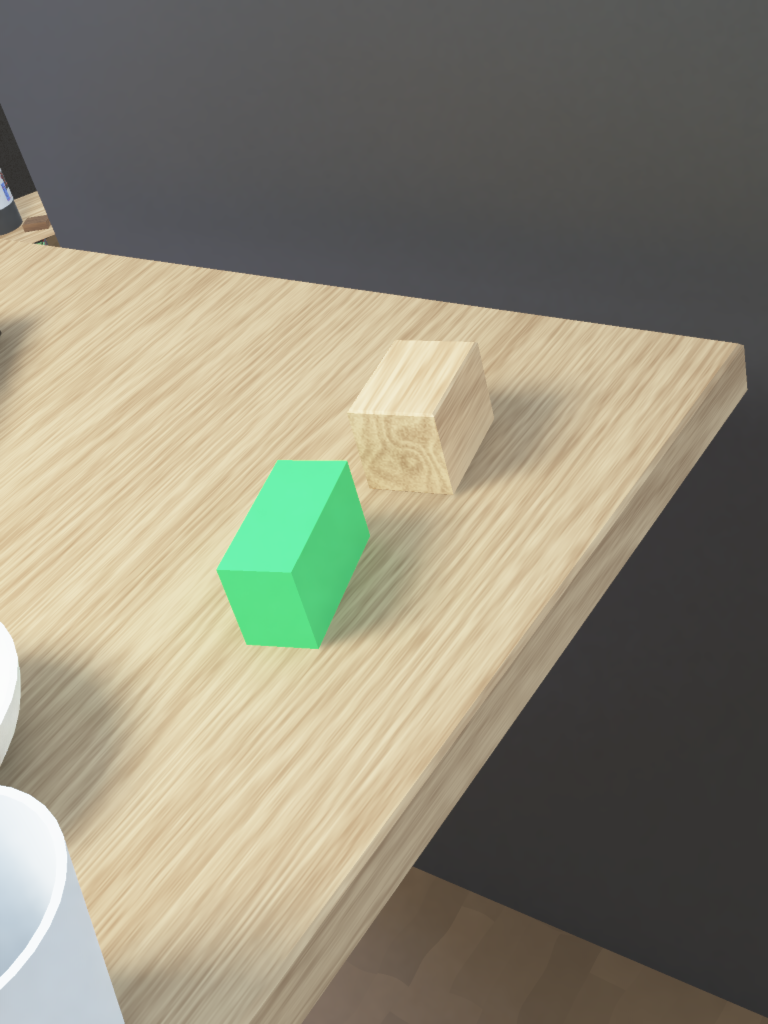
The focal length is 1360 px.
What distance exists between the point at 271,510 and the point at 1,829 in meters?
0.19

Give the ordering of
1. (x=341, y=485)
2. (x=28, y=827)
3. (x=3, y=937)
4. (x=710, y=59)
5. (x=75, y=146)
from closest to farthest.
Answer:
(x=28, y=827)
(x=3, y=937)
(x=341, y=485)
(x=710, y=59)
(x=75, y=146)

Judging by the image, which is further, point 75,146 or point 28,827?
point 75,146

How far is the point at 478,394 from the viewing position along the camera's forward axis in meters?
0.62

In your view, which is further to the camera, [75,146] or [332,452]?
[75,146]

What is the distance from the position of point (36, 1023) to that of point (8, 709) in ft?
0.51

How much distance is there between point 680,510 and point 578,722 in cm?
26.3

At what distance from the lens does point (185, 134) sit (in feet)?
2.84

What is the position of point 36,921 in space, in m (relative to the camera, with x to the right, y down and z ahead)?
(-0.111, 0.130, 0.432)

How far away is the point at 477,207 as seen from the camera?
766 millimetres

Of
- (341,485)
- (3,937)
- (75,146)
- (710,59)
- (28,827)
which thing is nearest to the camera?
(28,827)

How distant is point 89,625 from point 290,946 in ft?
0.67

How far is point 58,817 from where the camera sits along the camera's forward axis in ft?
1.67

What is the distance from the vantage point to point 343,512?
0.57 meters

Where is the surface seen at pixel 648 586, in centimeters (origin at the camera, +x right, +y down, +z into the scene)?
(17.3, 4.9, 88.8)

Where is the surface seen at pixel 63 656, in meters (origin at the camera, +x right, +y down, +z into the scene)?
(-0.138, 0.062, 0.582)

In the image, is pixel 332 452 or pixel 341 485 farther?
pixel 332 452

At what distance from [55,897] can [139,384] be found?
0.42 meters

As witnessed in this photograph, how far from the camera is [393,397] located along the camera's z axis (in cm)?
59.6

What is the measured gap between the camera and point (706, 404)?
626 mm

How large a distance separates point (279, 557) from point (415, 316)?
246 millimetres

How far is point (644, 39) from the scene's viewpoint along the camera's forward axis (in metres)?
0.64

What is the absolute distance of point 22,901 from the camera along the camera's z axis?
1.404ft
